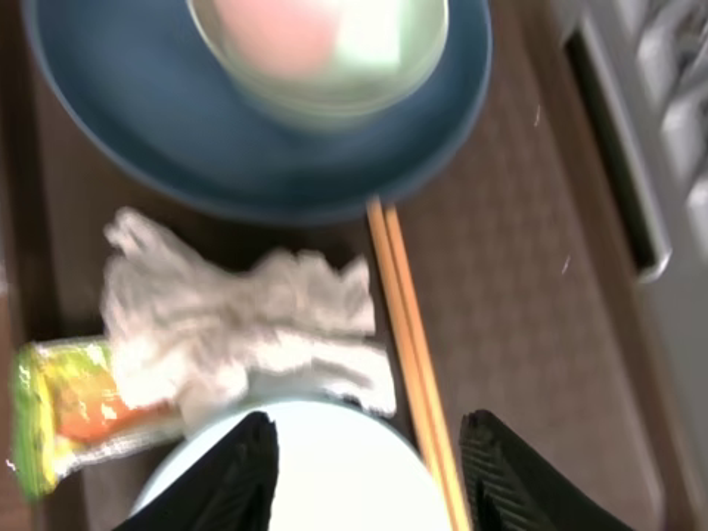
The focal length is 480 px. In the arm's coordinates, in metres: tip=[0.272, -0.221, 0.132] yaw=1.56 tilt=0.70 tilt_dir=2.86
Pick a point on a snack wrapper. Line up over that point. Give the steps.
Snack wrapper: pixel (77, 428)
Spot straight below the gripper: (303, 401)
Gap right in the image ≈ -0.089 m
Gap up in the image ≈ -0.012 m
Image right, in the arm's axes = (cos(yaw), sin(yaw)) = (cos(1.56), sin(1.56)) = (0.011, 1.000)
Image up, in the arm's axes = (-sin(yaw), cos(yaw)) = (-1.000, 0.011)
Move = gap right × image right + gap up × image up = -0.089 × (0.011, 1.000) + (-0.012) × (-1.000, 0.011) = (0.011, -0.089) m
Goal = tip + move = (0.272, -0.221) + (0.011, -0.089) = (0.283, -0.310) m
Distance to move = √(0.011² + (-0.089)²) = 0.090 m
Lined up to begin with (within 0.02 m)? 0.090 ≥ 0.02, so no
